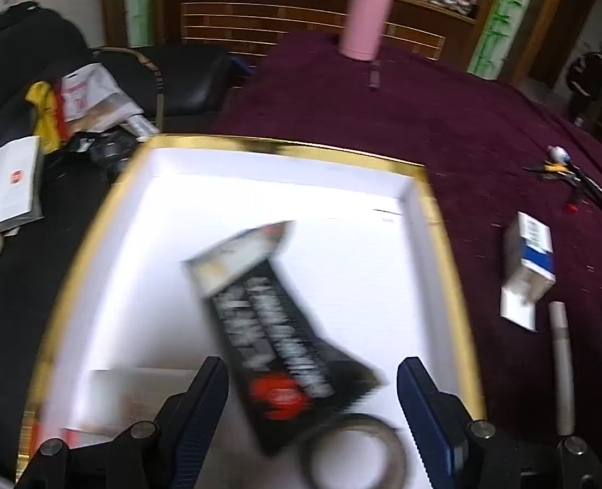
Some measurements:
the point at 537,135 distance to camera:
51 cm
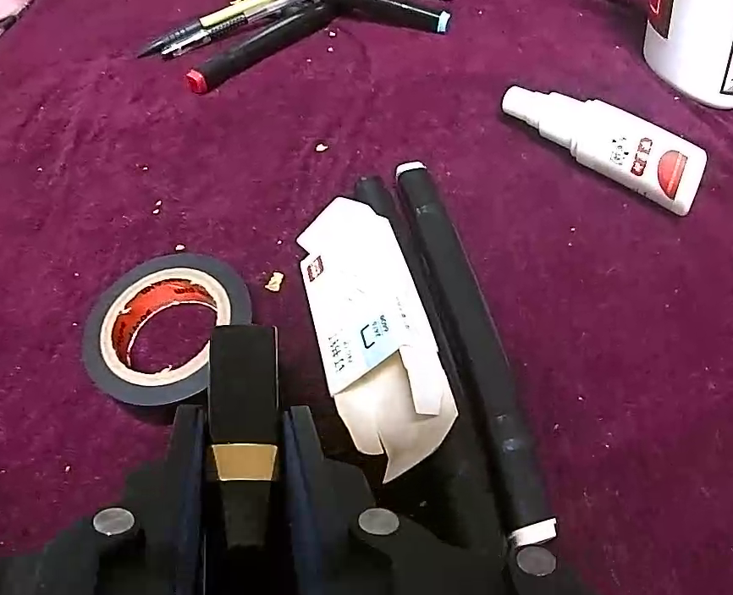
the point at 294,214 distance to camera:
21 cm
